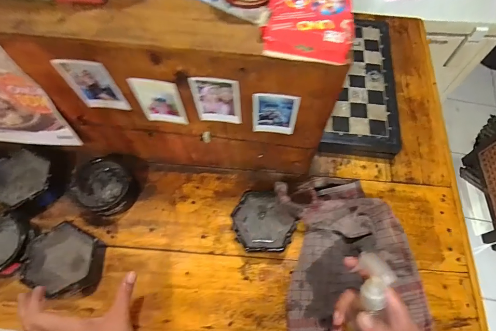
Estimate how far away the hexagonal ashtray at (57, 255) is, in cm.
49.8
